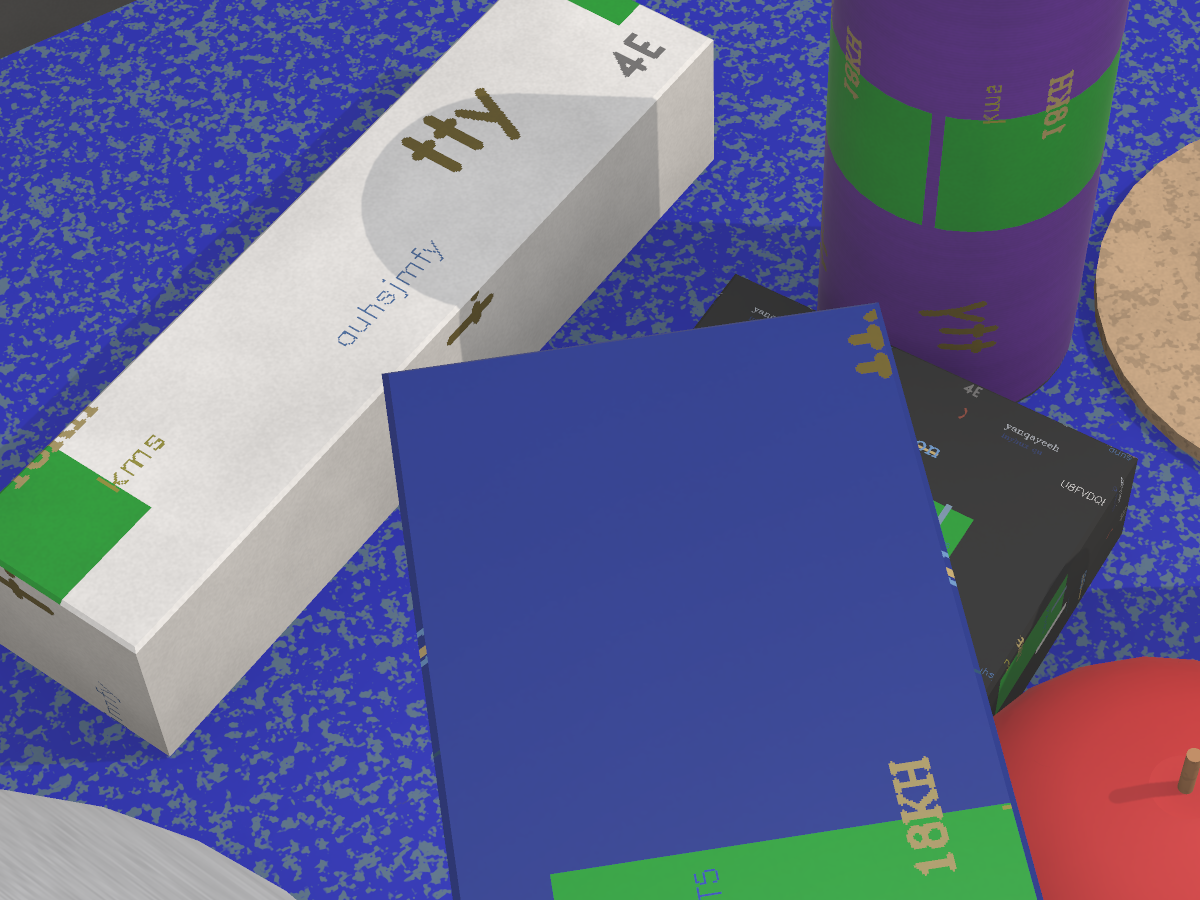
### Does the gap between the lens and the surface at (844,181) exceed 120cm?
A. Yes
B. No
B

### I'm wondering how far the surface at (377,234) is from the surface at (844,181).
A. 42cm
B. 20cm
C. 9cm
C

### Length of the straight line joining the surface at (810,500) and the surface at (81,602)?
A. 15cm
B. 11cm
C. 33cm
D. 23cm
D

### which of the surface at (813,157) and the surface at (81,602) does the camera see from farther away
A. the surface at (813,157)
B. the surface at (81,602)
A

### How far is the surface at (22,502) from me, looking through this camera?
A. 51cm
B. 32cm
A

